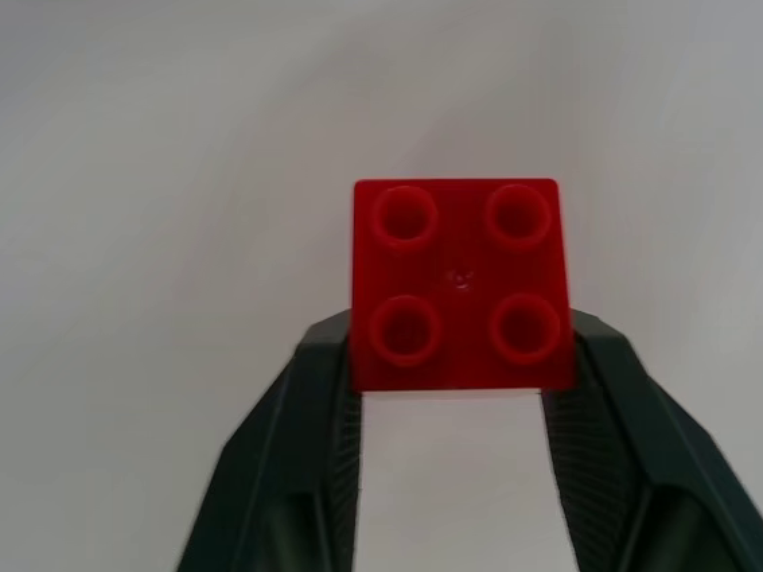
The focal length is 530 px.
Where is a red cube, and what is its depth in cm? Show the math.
Pixel: (462, 284)
Edges: (353, 286), (566, 282)
Span in the image = √((566 - 353)² + (286 - 282)²) = 213 px
Real span ≈ 3.1 cm
Depth = focal length · real span / span in the image = 530 · 3.1 / 213 = 7.7 cm
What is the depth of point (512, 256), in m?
0.078
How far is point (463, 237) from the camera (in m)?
0.078
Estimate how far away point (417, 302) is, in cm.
7.4
